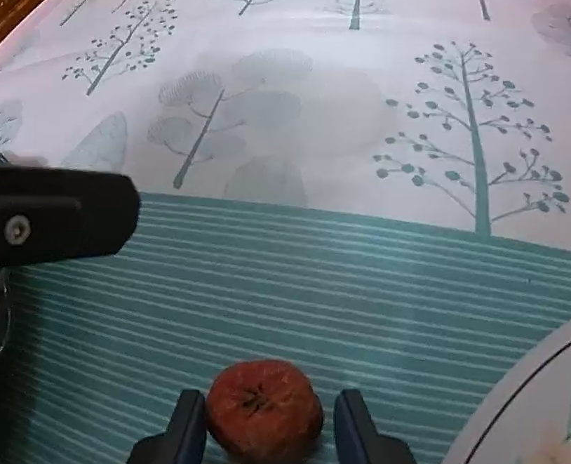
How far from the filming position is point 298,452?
0.331 ft

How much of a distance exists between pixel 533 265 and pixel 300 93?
131mm

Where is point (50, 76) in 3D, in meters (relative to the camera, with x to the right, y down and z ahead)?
(-0.176, -0.124, 0.278)

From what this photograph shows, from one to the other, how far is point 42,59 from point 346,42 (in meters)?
0.255

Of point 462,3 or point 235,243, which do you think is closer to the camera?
point 235,243

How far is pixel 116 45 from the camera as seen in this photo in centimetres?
27.6

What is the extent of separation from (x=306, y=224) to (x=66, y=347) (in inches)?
4.21

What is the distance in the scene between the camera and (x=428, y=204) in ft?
0.515

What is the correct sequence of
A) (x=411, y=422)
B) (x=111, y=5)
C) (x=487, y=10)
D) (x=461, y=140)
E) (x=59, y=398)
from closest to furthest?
(x=411, y=422)
(x=59, y=398)
(x=461, y=140)
(x=487, y=10)
(x=111, y=5)

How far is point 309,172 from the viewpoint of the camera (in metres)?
0.175

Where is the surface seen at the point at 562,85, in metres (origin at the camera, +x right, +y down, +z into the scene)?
(0.146, -0.083, 0.184)

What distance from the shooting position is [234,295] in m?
0.150

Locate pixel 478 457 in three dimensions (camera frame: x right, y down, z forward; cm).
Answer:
(5.9, 6.5, 10.6)

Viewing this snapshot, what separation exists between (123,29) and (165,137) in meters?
0.155

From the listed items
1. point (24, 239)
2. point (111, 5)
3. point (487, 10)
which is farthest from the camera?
point (111, 5)

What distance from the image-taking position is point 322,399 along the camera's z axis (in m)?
0.125

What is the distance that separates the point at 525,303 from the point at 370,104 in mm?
111

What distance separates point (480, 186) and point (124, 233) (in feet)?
0.434

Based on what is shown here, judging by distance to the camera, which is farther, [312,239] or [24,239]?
[312,239]

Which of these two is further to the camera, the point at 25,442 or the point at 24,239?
the point at 25,442

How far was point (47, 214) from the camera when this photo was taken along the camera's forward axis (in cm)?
6.8

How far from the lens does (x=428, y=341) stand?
129mm

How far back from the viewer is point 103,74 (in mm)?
256
